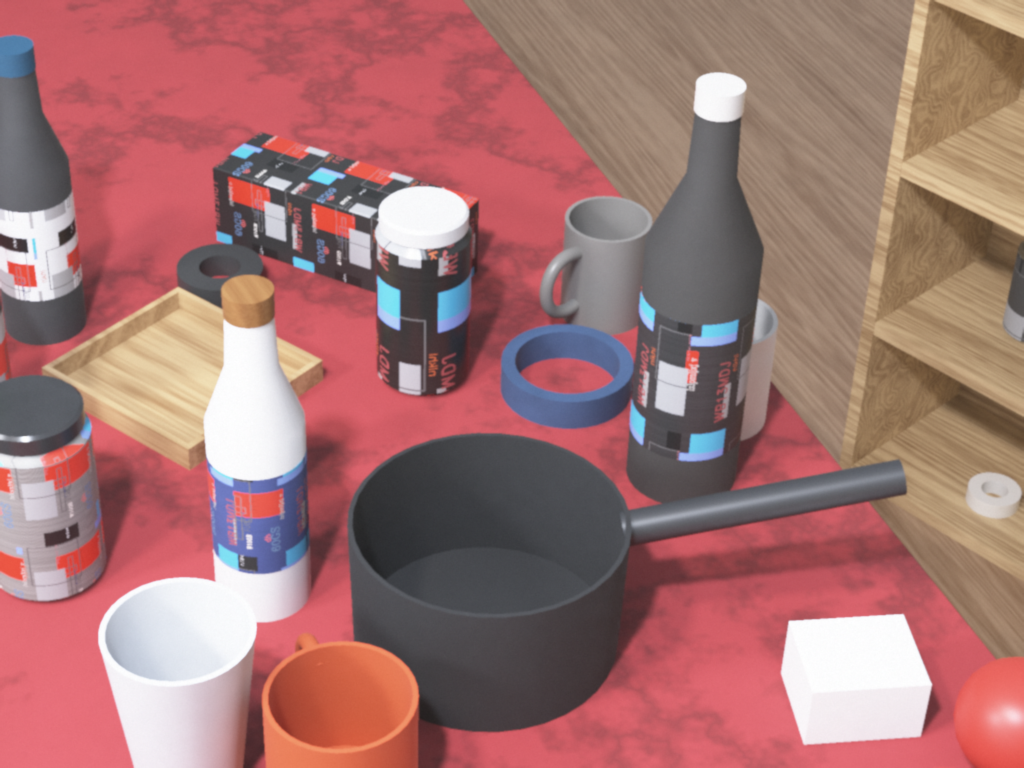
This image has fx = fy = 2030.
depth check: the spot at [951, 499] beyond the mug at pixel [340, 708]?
Yes
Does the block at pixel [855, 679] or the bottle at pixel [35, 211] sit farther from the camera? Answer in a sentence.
From the camera's viewpoint, the farther of the block at pixel [855, 679] and the bottle at pixel [35, 211] is the bottle.
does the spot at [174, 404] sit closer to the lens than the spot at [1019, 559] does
Yes
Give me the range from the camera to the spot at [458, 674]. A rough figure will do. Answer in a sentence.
The distance from the camera to the spot at [458, 674] is 118 centimeters.
